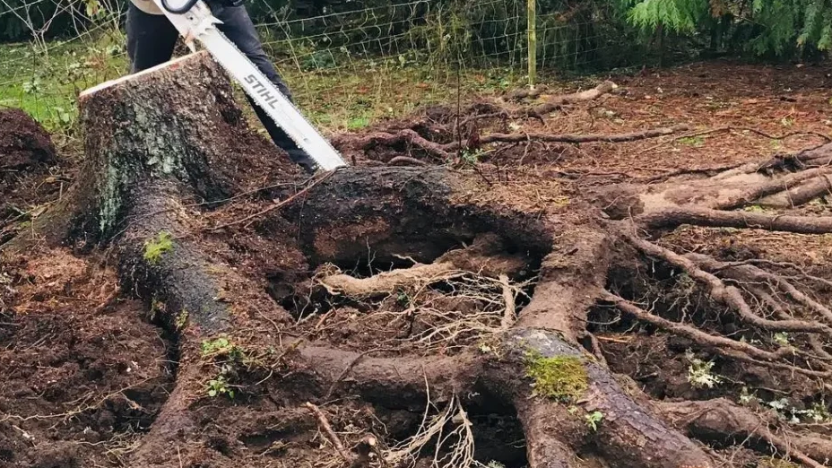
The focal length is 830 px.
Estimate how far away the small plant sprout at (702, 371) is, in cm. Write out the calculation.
Edges: (687, 378), (721, 378)
Real size ≈ 10.3 cm
Size in pixels = 721 − 687 = 34 px
Distance = focal length × real size / size in pixels = 830 × 10.3 / 34 = 251.4 cm
